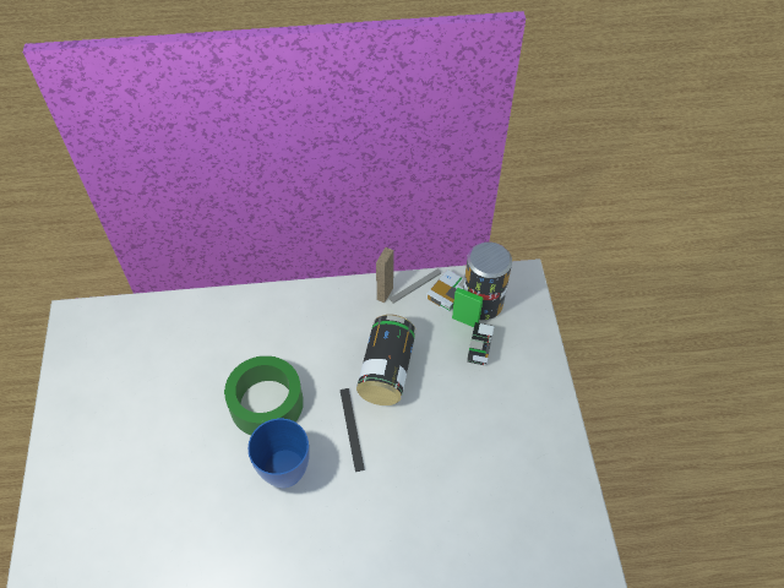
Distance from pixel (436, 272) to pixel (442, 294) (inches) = 2.0 inches
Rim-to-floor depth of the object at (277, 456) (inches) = 2.9 inches
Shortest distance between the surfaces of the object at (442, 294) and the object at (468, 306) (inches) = 0.3 inches
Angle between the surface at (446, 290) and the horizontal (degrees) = 0 degrees
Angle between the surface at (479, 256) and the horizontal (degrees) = 0 degrees
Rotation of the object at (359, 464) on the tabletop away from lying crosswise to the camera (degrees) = 78 degrees
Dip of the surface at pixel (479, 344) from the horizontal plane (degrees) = 0 degrees
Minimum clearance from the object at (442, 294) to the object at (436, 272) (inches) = 0.3 inches
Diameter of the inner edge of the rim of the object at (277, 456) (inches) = 3.0 inches
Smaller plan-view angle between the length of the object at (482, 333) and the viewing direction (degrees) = 13 degrees
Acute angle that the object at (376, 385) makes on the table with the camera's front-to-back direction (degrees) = 11 degrees
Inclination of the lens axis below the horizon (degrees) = 55 degrees
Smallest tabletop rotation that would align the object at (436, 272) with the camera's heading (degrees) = 53 degrees
